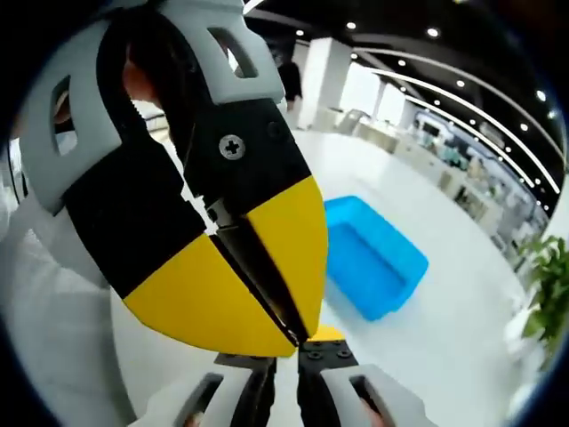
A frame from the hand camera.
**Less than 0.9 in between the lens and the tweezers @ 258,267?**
Nope

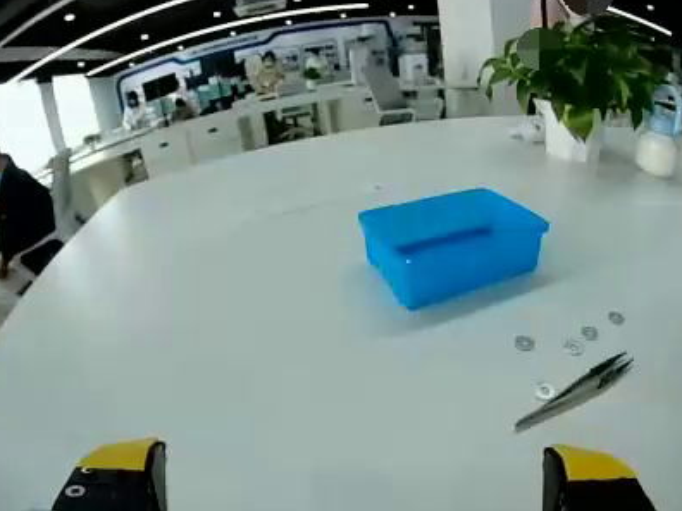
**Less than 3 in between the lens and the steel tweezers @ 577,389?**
Nope

